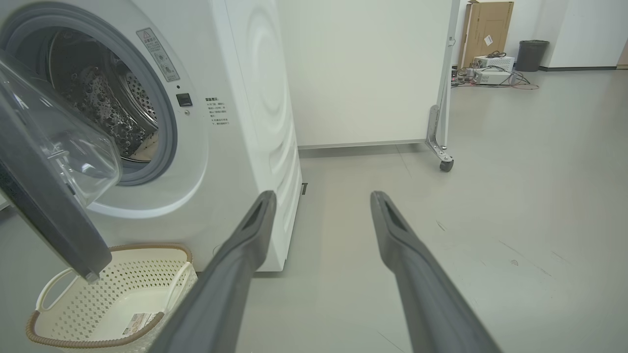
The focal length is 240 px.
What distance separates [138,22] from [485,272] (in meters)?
0.88

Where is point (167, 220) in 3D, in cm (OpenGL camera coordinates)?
(-33.3, -6.2, -54.4)

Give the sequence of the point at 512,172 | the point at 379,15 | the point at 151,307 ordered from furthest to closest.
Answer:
the point at 512,172, the point at 379,15, the point at 151,307

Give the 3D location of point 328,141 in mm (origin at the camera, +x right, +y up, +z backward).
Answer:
(70, 238, -1111)

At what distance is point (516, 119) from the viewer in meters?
1.44

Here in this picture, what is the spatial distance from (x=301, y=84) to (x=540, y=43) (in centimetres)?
275.0

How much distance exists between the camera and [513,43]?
2.45 metres

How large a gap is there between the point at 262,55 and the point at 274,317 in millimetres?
604

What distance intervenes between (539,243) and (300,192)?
773 mm

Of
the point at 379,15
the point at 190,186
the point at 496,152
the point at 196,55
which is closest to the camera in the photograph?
the point at 196,55

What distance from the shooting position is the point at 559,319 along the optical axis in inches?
19.27

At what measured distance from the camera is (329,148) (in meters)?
1.30

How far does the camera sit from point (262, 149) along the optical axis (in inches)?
19.92

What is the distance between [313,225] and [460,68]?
2.83 metres

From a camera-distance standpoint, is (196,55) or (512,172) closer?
(196,55)

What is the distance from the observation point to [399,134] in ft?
3.55

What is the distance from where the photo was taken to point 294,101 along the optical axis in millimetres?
1011

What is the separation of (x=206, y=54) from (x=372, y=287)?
1.957 ft

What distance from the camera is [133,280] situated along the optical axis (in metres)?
0.62

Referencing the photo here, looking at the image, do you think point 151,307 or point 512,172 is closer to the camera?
point 151,307

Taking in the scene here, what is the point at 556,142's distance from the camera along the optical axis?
1.15m

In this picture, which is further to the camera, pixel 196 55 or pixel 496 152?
pixel 496 152

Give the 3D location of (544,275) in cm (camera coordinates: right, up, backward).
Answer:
(58.2, -20.7, -58.0)
